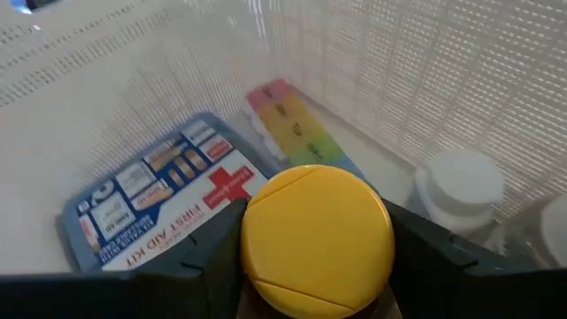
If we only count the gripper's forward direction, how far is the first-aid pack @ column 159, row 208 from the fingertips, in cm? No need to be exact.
10 centimeters

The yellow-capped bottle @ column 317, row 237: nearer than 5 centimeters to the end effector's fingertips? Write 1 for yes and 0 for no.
1

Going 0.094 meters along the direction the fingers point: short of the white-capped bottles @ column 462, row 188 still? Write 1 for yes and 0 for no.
0

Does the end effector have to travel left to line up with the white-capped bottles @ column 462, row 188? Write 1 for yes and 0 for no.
0

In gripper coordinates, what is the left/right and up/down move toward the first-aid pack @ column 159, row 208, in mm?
Left 112 millimeters, then down 58 millimeters

